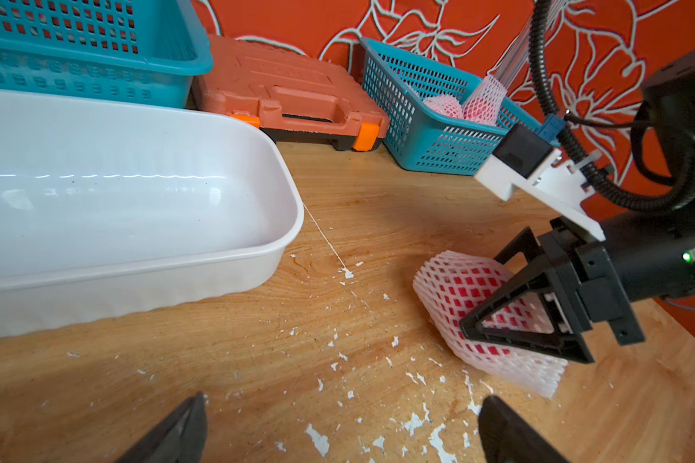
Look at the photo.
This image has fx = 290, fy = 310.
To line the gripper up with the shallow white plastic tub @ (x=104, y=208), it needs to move 0.20 m left.
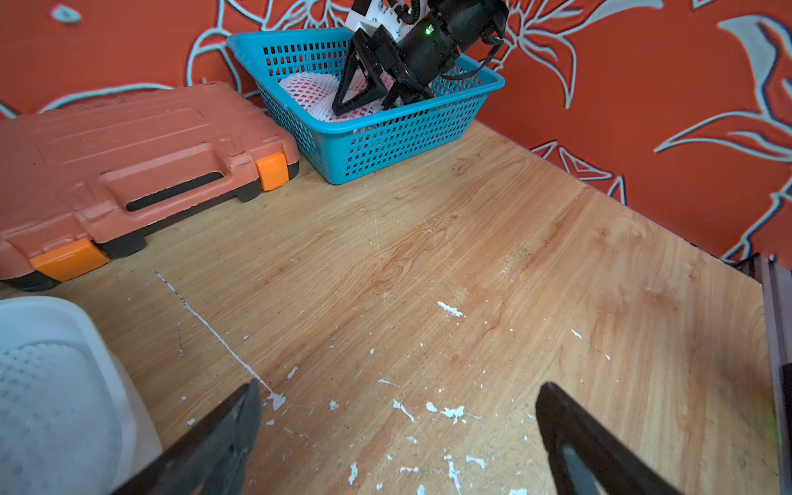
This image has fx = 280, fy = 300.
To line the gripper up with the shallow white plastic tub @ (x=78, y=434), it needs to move 0.16 m left.
